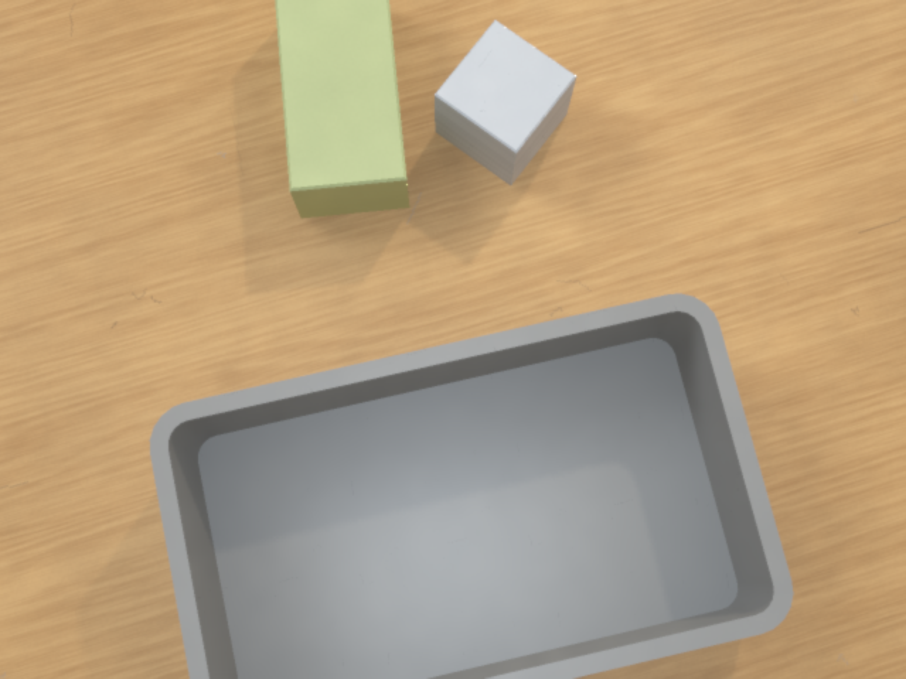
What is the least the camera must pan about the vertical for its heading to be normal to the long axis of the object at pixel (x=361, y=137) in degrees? about 84°
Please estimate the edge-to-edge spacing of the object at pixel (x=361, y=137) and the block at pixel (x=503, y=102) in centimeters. about 1.1 centimetres
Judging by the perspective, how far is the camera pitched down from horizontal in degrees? about 79°
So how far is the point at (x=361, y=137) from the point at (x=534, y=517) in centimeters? about 12.9 centimetres
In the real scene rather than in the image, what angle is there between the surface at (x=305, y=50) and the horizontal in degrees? about 0°
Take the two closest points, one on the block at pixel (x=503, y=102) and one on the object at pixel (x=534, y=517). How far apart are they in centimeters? about 5.6 centimetres
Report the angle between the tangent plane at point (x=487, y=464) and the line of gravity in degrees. about 90°
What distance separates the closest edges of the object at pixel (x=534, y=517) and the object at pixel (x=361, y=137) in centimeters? about 5.6 centimetres
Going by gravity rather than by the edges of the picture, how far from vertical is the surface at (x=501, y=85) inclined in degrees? about 90°
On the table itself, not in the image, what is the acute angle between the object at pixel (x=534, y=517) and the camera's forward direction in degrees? about 75°
